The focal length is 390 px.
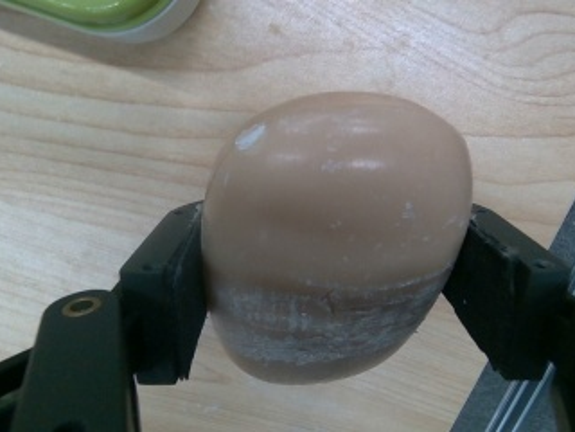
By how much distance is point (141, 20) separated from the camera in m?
0.092

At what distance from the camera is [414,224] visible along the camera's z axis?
0.075m

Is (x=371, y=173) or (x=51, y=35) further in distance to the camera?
(x=51, y=35)

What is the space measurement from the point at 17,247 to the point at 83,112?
5.6 cm

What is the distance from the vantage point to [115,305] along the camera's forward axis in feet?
0.223

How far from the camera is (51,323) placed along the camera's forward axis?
0.064 metres

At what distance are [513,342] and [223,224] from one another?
0.196 ft

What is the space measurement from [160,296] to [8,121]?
0.102 meters

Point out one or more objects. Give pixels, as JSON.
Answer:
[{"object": "dish", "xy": [105, 15]}]

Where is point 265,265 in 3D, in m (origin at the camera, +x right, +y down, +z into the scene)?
(-0.004, 0.010, 0.078)

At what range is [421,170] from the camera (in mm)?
72

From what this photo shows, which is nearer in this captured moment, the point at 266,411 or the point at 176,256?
the point at 176,256

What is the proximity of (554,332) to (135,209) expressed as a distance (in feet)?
0.412

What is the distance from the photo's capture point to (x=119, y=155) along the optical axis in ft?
0.439

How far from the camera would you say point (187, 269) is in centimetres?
7.8

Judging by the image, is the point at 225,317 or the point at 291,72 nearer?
the point at 225,317

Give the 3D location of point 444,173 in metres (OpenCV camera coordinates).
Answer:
(0.031, -0.008, 0.075)

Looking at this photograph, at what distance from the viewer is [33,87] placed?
12.7 cm
